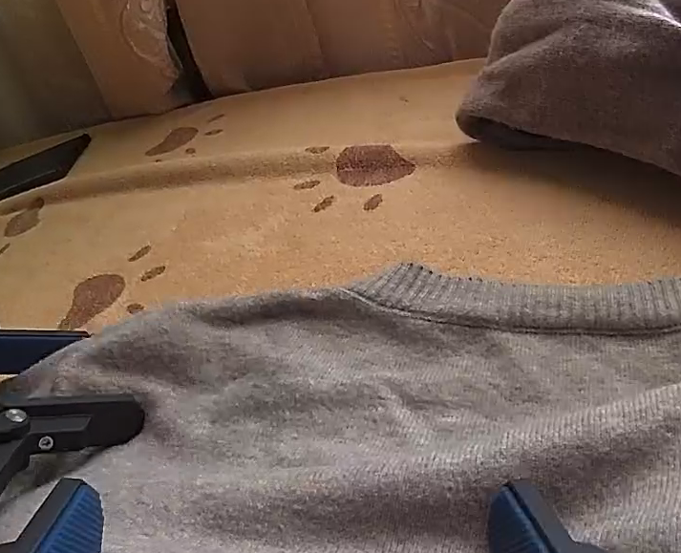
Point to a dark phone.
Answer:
(6, 185)

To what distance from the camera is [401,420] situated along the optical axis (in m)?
0.165

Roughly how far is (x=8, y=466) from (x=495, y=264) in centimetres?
18.2

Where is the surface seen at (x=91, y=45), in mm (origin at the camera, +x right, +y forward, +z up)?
(-187, 398, 181)

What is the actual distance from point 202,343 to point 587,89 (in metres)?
0.186

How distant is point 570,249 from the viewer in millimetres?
218

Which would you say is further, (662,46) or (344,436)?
(662,46)

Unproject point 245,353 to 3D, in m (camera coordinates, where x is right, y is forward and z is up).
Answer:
(-0.032, 0.196, -0.026)

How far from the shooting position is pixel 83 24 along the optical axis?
14.80 inches

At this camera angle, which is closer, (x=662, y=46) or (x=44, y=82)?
(x=662, y=46)

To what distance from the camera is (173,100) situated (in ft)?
1.515

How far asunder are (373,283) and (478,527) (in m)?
0.107

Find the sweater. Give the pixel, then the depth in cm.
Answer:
(478,417), 16.0 cm

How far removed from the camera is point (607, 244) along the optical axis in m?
0.214

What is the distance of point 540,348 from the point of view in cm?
17.5

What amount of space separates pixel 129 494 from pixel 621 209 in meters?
0.215

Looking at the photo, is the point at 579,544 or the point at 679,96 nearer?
the point at 579,544

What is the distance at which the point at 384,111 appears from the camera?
0.354 m

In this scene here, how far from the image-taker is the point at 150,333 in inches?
8.07
